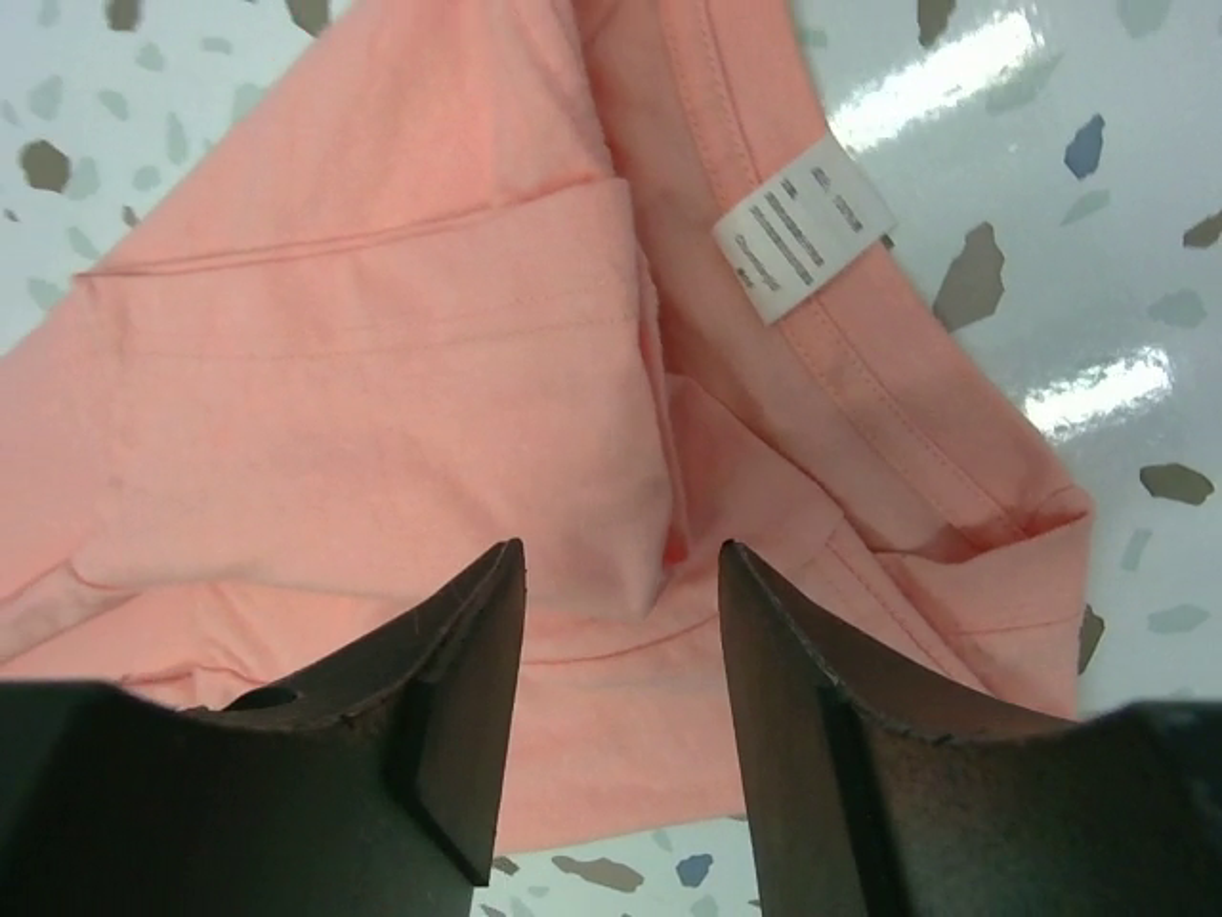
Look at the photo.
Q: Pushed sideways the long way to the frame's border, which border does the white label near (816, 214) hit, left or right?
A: Left.
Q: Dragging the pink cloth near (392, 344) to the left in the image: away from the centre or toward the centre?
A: Away from the centre.
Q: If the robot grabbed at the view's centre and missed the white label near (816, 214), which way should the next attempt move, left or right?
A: Right.
